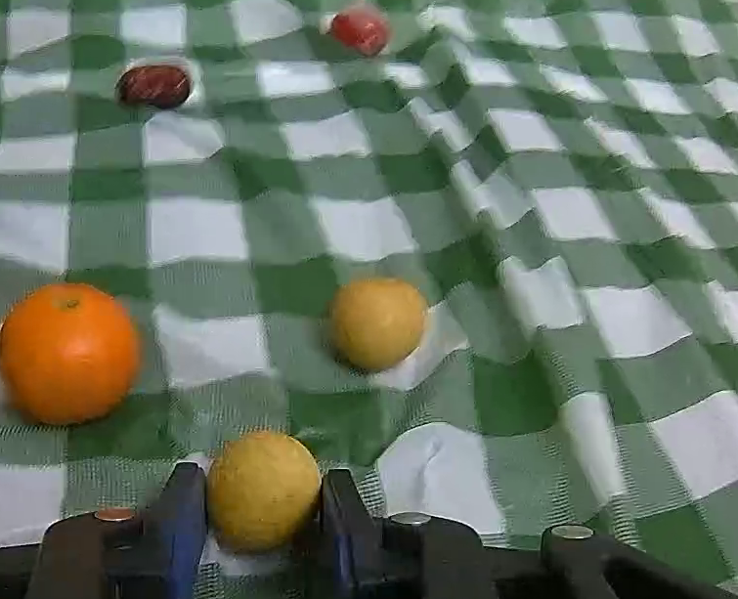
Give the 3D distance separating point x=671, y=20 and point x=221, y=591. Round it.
45 centimeters.

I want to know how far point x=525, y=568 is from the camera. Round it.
9 centimeters.

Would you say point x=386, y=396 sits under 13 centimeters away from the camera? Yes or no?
No.

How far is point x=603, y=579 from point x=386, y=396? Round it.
12 centimeters.

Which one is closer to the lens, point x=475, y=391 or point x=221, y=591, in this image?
Point x=221, y=591.

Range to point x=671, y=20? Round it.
44 centimeters.

